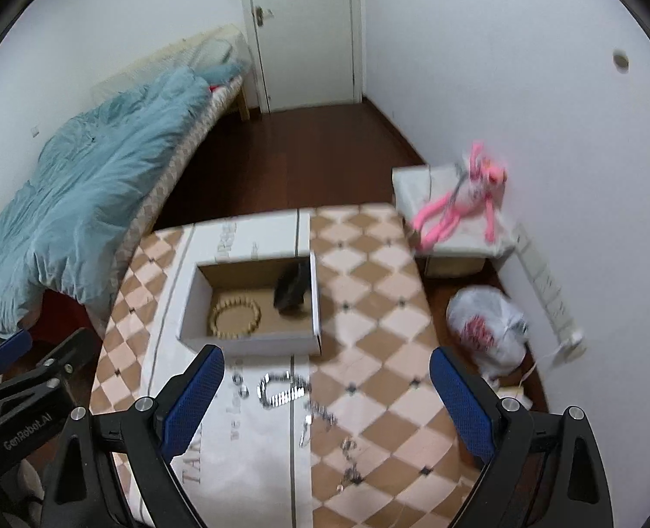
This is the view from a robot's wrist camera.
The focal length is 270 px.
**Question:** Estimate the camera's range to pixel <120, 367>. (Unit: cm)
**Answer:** 32.9 cm or so.

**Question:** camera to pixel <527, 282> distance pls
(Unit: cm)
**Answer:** 65.8 cm.

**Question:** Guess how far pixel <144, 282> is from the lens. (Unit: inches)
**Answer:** Somewhere near 17.3 in.

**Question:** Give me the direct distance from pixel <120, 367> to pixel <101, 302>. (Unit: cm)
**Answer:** Just about 18.1 cm.

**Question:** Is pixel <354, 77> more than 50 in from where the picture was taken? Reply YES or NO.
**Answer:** YES

